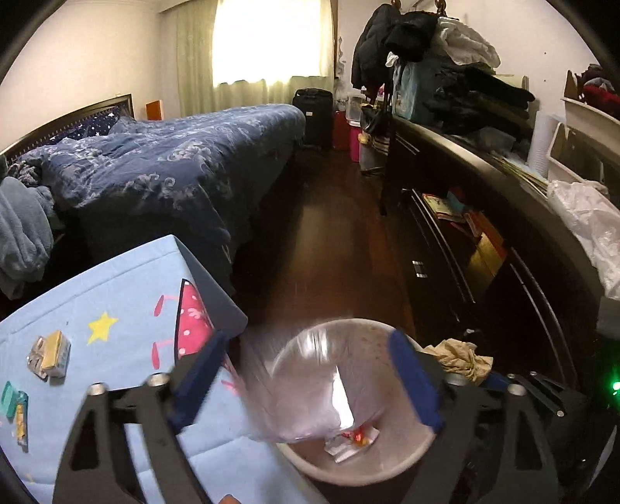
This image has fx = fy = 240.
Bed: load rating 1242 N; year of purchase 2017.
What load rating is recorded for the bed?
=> 1242 N
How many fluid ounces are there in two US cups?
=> There are 16 US fluid ounces in two US cups.
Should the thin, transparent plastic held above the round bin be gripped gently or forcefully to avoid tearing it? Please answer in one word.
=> Gently
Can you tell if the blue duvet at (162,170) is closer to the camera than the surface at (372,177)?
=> Yes
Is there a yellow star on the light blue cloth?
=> Yes, there is.
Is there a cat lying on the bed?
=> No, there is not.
